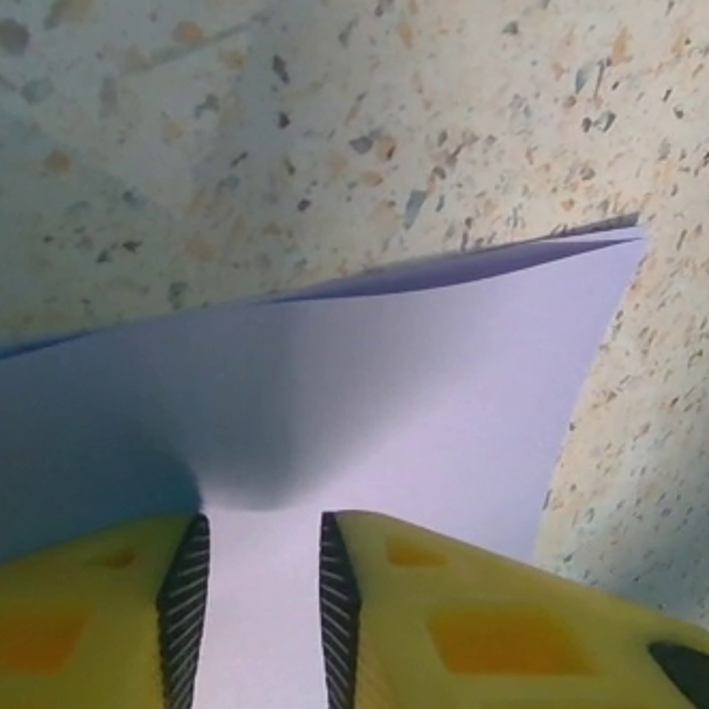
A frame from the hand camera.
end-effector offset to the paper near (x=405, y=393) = 0.02 m to the right, 0.01 m up, 0.02 m forward
